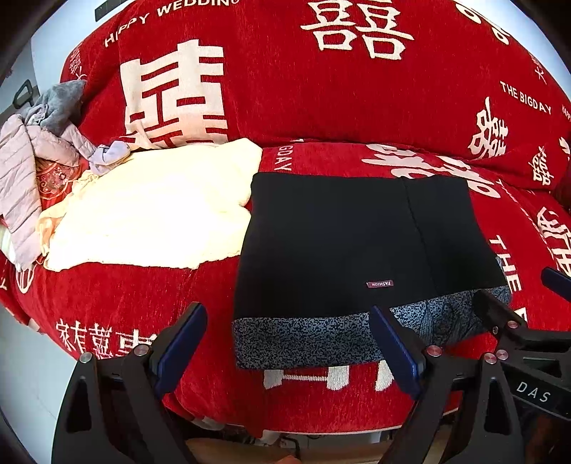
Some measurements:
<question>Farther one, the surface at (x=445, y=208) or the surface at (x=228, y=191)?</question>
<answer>the surface at (x=228, y=191)</answer>
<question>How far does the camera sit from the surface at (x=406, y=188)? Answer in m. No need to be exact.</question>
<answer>~0.22 m</answer>
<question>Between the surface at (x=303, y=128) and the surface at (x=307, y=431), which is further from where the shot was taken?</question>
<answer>the surface at (x=303, y=128)</answer>
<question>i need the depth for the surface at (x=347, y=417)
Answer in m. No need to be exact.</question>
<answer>~0.16 m</answer>
